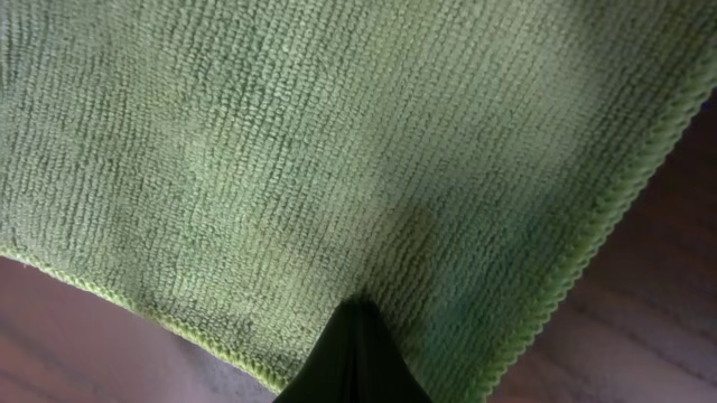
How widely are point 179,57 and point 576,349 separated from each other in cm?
11.7

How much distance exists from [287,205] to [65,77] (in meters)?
0.060

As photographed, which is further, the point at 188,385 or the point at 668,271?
the point at 188,385

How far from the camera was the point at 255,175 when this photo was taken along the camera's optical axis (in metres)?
0.084

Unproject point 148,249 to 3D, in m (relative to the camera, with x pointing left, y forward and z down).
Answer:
(0.053, 0.092, 0.013)

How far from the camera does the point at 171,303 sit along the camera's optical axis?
9.5 cm

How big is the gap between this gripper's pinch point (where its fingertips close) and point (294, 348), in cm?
1.6

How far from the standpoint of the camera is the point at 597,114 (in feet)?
0.242

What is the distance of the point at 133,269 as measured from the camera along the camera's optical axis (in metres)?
0.094

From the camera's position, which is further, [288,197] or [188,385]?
[188,385]

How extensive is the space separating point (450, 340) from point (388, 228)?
32 millimetres

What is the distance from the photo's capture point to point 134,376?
0.110m

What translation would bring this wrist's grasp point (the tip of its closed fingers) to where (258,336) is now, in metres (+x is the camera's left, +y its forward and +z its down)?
(0.025, 0.000, 0.001)

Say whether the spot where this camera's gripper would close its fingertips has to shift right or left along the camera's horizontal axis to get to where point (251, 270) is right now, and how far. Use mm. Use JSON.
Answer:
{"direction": "left", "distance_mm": 26}

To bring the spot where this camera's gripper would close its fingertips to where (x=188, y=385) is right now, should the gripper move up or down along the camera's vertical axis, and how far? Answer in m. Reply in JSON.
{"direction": "down", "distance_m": 0.021}

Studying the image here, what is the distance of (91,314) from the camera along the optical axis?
0.104 meters

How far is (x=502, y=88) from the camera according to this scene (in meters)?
0.075

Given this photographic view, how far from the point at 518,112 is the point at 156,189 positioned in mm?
85

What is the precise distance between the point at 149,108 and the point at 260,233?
3.9cm

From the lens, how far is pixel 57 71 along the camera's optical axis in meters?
0.084

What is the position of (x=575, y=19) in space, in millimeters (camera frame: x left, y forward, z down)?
(-43, 70, -35)

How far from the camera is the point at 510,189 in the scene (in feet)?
0.261

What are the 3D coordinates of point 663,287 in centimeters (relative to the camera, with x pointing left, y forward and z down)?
(-7.1, 8.3, 2.0)

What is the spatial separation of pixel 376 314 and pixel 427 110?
4.8cm
